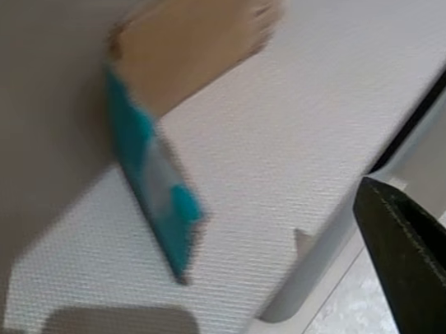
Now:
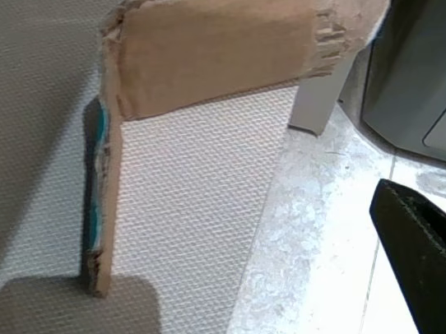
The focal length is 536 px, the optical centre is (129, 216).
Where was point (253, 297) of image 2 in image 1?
out of view
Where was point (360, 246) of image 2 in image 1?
out of view
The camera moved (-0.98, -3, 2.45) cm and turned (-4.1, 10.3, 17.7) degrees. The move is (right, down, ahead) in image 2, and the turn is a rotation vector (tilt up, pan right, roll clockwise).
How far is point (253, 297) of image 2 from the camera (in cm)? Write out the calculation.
In image 1: out of view, so can't triangulate
Estimated depth ≈ 57.5 cm
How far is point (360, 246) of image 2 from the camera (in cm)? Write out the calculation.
In image 1: out of view, so can't triangulate
Estimated depth ≈ 58.4 cm
